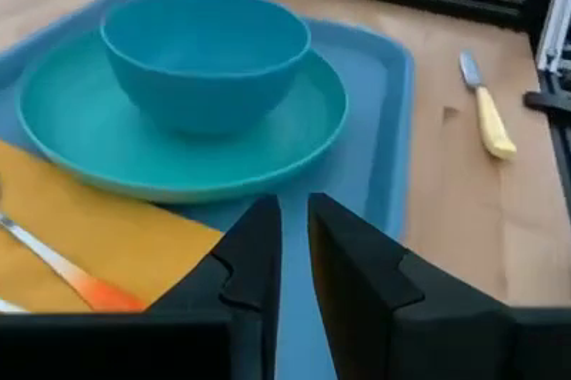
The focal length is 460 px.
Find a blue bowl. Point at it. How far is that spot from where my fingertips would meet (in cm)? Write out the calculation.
Where the fingertips would meet: pixel (289, 209), depth ≈ 11.0 cm
Blue bowl: pixel (204, 52), depth ≈ 40.1 cm
Ahead = object depth - fingertip depth = 40.1 - 11.0 = 29.1 cm
Right of the fingertips ≈ -4.6 cm
Down from the fingertips ≈ -8.5 cm
Total distance = sqrt(ahead^2 + right^2 + down^2) = sqrt(29.1^2 + (-4.6)^2 + (-8.5)^2) = 30.7 cm
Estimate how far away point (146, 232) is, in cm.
27.5
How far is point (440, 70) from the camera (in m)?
0.513
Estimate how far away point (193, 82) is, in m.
0.279
